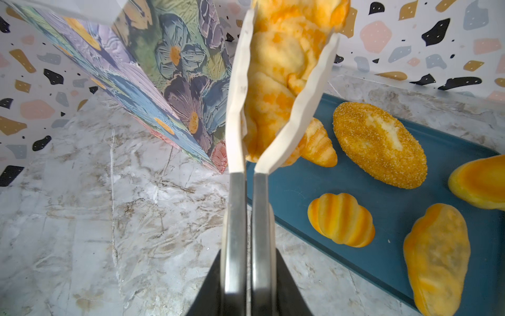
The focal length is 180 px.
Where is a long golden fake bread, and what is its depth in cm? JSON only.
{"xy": [275, 68], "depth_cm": 10.9}
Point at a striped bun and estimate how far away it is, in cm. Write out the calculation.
Position in the image: (341, 218)
Endpoints: (331, 239), (355, 198)
Size in pixels = sqrt((355 - 331)**2 + (239 - 198)**2) = 48 px
True size ~ 6.6 cm
Depth = focal length * true size / size in pixels = 180 * 6.6 / 48 = 24.8 cm
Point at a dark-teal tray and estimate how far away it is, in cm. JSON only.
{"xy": [383, 197], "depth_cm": 29.1}
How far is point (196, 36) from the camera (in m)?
0.192
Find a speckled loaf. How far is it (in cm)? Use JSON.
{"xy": [379, 145], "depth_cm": 26.9}
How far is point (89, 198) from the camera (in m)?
0.378
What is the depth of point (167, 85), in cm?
17.4
